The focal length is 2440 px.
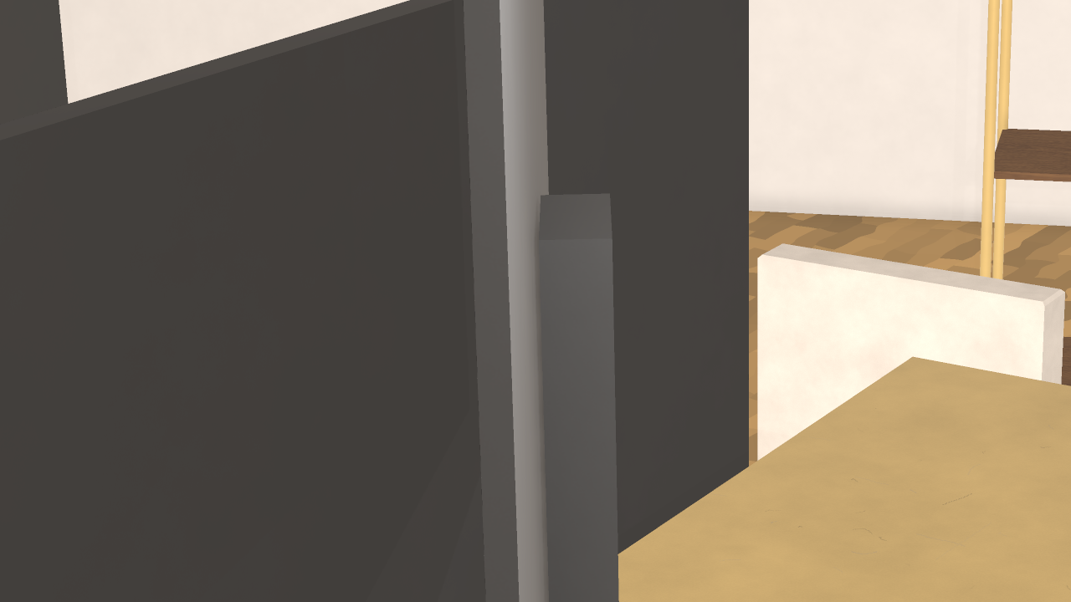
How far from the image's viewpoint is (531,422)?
744 millimetres

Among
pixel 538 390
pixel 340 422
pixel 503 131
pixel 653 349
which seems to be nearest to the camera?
pixel 503 131

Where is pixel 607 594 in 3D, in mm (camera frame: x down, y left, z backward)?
(105, -26, -872)

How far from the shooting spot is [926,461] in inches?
53.64

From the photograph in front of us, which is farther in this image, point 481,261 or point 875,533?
point 875,533

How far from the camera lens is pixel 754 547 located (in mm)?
1260

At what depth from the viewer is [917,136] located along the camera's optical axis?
3.988 meters

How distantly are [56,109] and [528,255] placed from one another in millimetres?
390

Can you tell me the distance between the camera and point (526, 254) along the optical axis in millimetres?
728

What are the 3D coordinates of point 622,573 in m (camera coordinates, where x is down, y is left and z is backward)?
(0.138, -0.044, -1.233)

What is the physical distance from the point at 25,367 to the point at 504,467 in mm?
522

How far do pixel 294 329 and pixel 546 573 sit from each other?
323mm

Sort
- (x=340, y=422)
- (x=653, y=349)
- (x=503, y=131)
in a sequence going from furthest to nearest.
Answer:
1. (x=653, y=349)
2. (x=340, y=422)
3. (x=503, y=131)

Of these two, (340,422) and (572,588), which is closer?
(572,588)

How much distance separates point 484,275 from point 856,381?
2356 mm

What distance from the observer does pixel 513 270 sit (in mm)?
598

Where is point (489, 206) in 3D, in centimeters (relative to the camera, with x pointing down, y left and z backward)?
(-2.1, 1.0, -55.7)

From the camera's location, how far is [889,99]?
3981 mm

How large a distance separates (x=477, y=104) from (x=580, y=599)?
0.359 meters

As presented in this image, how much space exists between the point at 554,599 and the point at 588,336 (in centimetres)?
10.0

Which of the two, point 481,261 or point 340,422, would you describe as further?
point 340,422

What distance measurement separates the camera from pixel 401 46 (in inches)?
48.82

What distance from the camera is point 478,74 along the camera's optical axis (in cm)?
54.7
